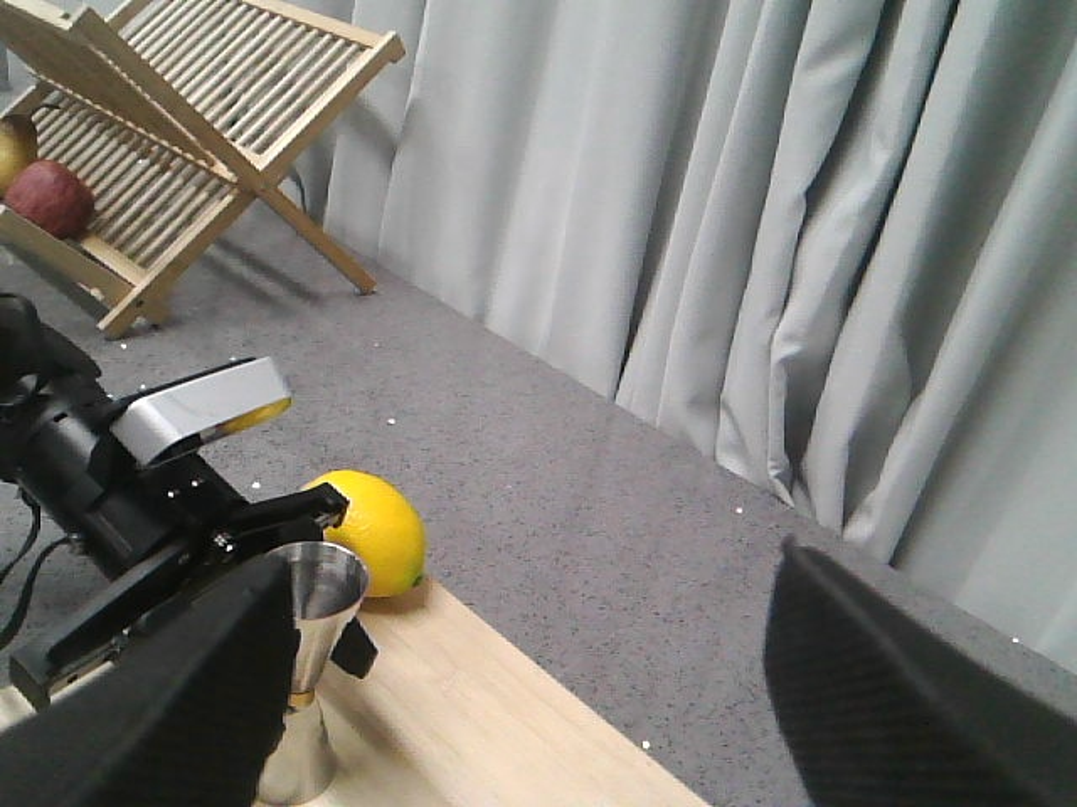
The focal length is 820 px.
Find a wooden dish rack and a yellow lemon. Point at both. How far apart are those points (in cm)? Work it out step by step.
Wooden dish rack: pixel (184, 120), depth ~ 68.3 cm
Yellow lemon: pixel (379, 528), depth ~ 45.8 cm
Offset in the image plane ~ 36.1 cm
Depth offset = 68.3 - 45.8 = 22.5 cm
Straight-line distance = sqrt(offset in the image plane**2 + depth offset**2) = sqrt(36.1**2 + 22.5**2) = 42.5 cm
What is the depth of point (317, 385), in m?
0.73
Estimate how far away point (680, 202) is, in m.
0.70
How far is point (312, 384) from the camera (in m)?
0.73
